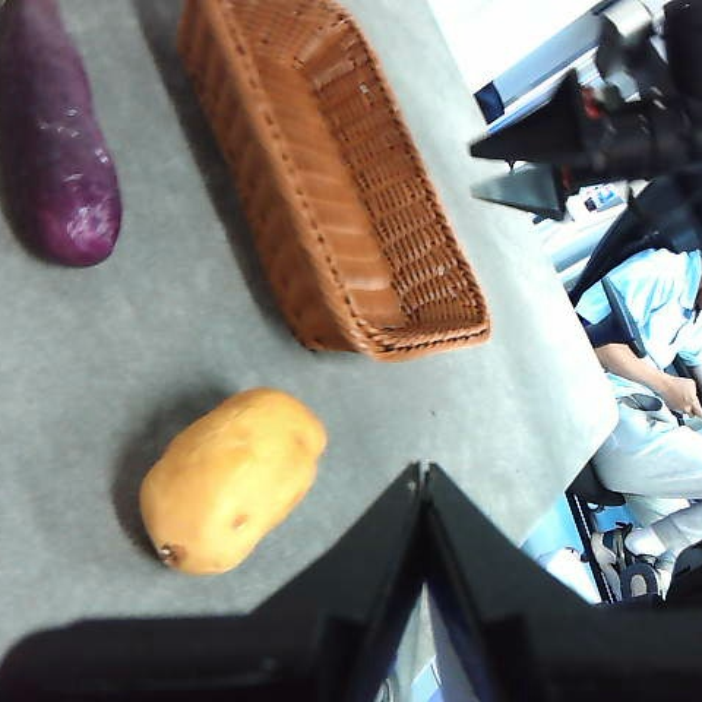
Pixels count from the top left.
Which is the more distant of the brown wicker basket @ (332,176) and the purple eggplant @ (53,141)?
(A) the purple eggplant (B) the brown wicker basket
(B)

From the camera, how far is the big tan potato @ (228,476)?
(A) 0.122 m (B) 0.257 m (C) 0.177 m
(B)

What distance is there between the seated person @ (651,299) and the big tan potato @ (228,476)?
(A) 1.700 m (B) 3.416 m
(A)

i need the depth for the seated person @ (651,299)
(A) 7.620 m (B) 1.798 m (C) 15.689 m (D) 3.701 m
(B)

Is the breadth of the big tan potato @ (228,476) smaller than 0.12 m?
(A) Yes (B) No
(A)

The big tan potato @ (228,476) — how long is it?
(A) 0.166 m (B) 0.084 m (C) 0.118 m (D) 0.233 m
(B)

